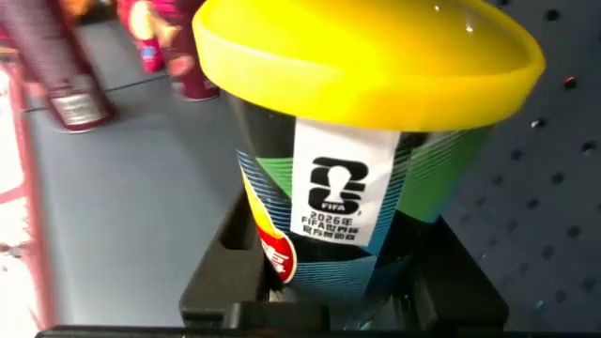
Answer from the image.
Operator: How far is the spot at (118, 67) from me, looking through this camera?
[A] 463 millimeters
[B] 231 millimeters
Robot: [A]
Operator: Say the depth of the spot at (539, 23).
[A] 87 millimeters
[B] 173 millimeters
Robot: [B]
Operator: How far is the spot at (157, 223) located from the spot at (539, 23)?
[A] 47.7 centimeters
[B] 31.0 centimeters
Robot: [B]
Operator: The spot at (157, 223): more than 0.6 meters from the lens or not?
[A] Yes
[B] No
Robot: [B]
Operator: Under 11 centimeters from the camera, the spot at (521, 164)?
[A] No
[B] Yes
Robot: [A]
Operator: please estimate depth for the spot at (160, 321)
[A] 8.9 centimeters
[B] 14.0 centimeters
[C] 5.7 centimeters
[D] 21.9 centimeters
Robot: [D]
